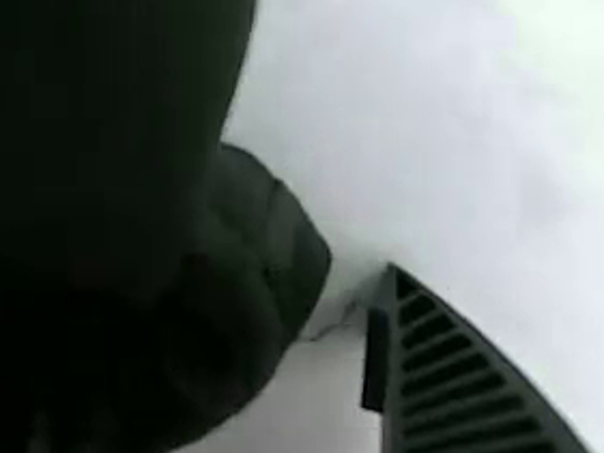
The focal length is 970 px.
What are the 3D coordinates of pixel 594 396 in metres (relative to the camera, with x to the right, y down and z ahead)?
(0.041, 0.024, 0.147)

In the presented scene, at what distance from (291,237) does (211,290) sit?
1.2 centimetres

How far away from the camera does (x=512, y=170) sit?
133 millimetres

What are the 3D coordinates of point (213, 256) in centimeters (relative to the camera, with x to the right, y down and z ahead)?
(-1.1, 0.4, 12.3)

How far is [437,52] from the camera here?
0.413 ft

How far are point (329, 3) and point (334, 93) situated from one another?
0.012 m

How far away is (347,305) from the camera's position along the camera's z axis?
5.39 inches

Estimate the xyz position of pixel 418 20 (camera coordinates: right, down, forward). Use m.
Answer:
(0.015, -0.026, 0.124)

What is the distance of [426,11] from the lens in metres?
0.124

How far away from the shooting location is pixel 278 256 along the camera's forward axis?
0.407 feet

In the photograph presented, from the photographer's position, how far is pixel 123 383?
12.4cm

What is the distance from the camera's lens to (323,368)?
14.0cm

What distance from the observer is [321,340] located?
0.139 meters

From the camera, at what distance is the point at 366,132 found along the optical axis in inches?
5.07

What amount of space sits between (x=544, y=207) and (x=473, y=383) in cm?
3.8

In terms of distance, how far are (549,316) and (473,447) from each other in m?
0.049
